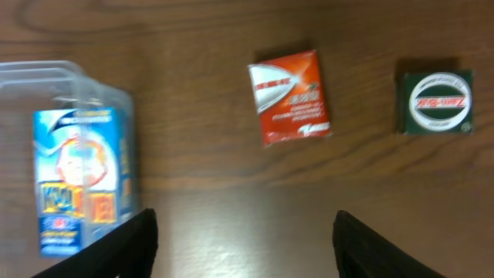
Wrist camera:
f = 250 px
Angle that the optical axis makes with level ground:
84°
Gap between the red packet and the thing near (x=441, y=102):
74 mm
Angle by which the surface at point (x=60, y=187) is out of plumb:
90°
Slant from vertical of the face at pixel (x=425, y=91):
88°
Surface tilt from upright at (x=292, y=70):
87°
